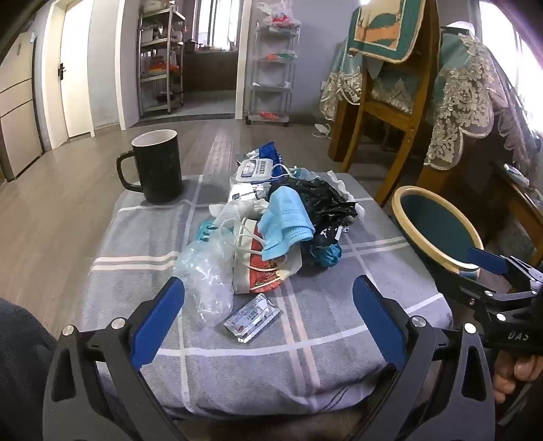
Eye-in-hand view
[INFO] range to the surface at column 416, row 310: 214 millimetres
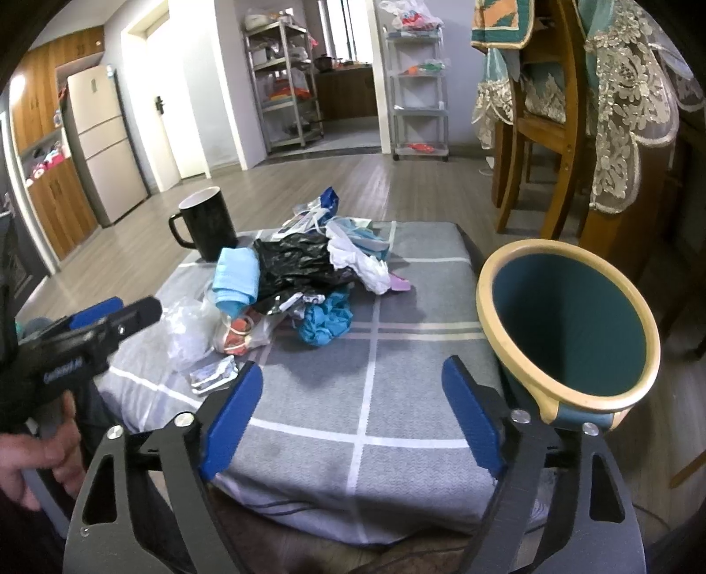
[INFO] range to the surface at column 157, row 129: 1860 millimetres
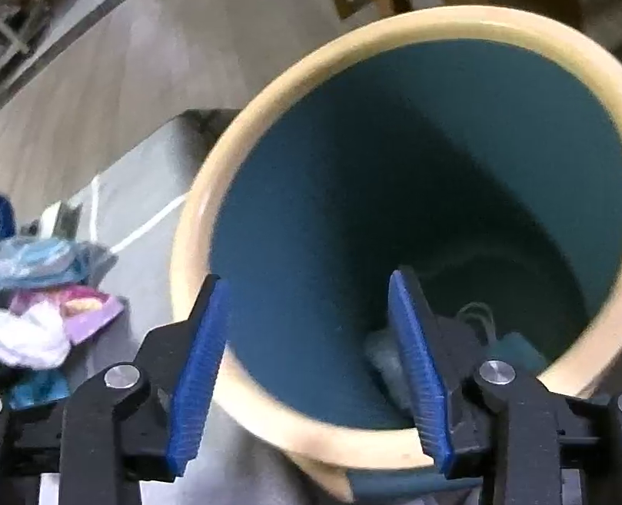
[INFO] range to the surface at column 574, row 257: 341 millimetres
